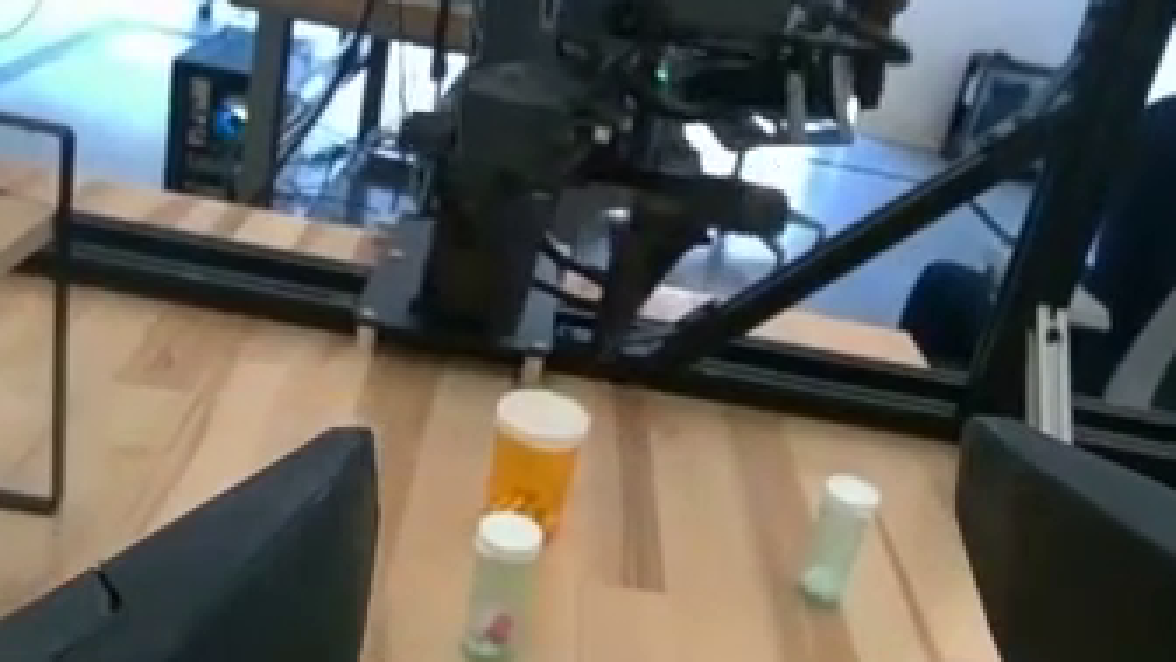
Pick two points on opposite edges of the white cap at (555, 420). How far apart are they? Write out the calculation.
Actual span ≈ 4.5 cm
Edges: (497, 411), (590, 426)
Apparent span = √((590 − 497)² + (426 − 411)²) = 94 px
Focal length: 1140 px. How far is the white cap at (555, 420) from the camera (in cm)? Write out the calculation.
Depth = focal length × actual span ÷ apparent span = 1140 × 4.5 ÷ 94 = 54.6 cm
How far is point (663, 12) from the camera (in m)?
0.44
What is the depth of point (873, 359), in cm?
83.7
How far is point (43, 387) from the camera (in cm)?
60.3
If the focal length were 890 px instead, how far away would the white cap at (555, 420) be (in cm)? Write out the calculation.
Depth = focal length × actual span ÷ apparent span = 890 × 4.5 ÷ 94 = 42.6 cm
